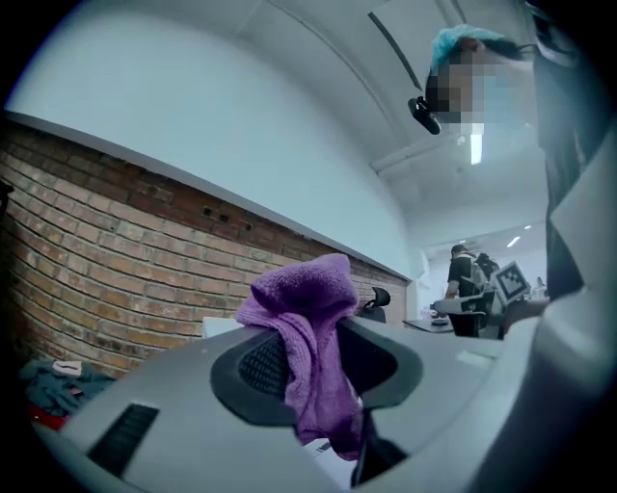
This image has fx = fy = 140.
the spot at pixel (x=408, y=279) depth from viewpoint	2.355 metres
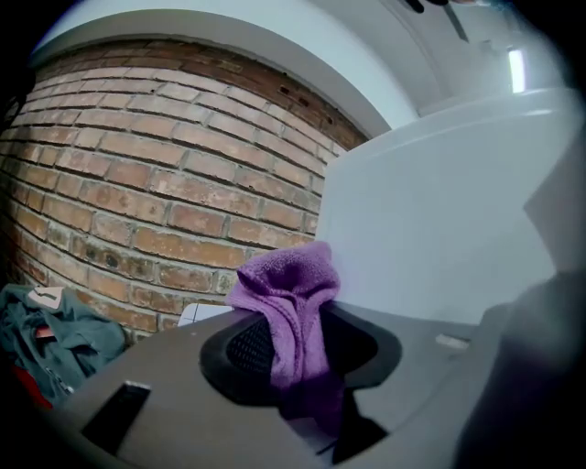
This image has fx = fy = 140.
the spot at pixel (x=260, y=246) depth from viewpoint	0.308 metres
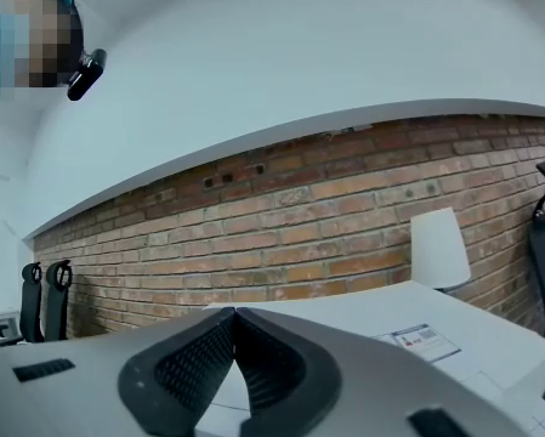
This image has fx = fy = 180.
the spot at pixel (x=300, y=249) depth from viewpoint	0.563 metres
